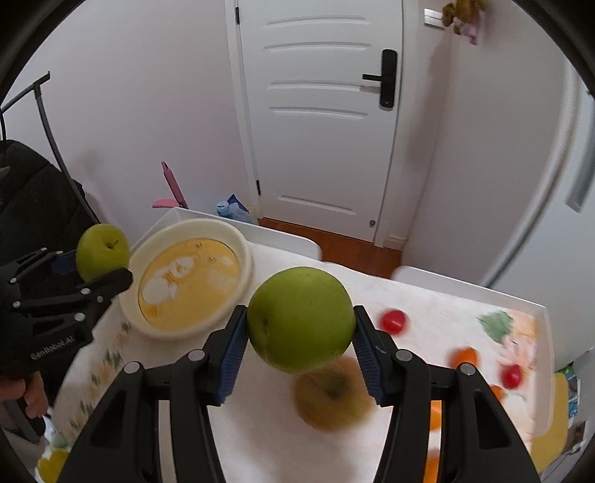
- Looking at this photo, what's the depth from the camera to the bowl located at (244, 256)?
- 28 cm
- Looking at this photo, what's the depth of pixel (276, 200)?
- 140 cm
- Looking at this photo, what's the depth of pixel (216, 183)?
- 108 cm
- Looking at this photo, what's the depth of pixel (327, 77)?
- 77 cm
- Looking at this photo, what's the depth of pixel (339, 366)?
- 16 cm
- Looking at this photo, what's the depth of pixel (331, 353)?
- 10 cm
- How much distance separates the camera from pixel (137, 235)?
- 72 cm
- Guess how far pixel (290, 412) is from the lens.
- 18 cm
